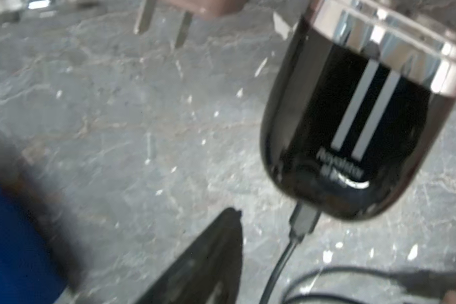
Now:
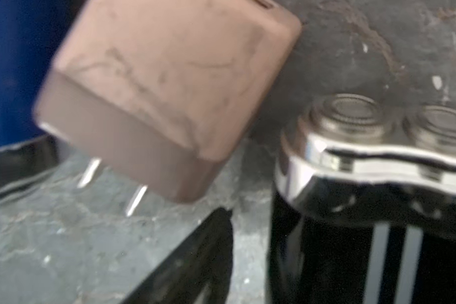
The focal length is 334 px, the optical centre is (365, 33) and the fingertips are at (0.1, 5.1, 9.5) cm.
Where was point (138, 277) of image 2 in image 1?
[130, 109]
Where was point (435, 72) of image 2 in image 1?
out of view
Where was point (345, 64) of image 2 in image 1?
out of view
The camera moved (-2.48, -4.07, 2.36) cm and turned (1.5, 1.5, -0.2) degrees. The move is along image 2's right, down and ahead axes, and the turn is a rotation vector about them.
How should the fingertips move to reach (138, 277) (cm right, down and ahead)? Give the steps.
Match in image 1: (130, 109)
Lens distortion: small
Without the rotation = (130, 109) rotated by (-1.5, -1.5, 0.2) degrees = (115, 119)
Disparity in y = 119 − 277 = -158 px
Pixels from centre = 119 − 33 = 86 px
Depth = (focal length × move down − pixels from centre × move ahead) / disparity = (334 × (-4.07) − 86 × 2.36) / (-158) = (-1359.38 − 202.96) / (-158) = -1562.34 / (-158) = 9.9 cm
Right of the camera ≈ -6.7 cm
Down from the camera ≈ 6.7 cm
From the fingertips = (right, down, depth) − fingertips = (-6.7, 6.7, 9.9) − (0.1, 5.1, 9.5) = (-6.8, 1.6, 0.4) cm
Between the fingers? no
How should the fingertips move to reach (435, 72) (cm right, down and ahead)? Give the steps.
Match in image 1: out of view, so can't triangulate
Depth by eye ≈ 9.8 cm
Right of the camera = (x − centre x) × depth / focal length = (435 − 365) × 9.8 / 334 = 2.1 cm
Down from the camera = (y − centre y) × depth / focal length = (72 − 33) × 9.8 / 334 = 1.1 cm
From the fingertips = (right, down, depth) − fingertips = (2.1, 1.1, 9.8) − (0.1, 5.1, 9.5) = (2.0, -4.0, 0.3) cm
Between the fingers? no
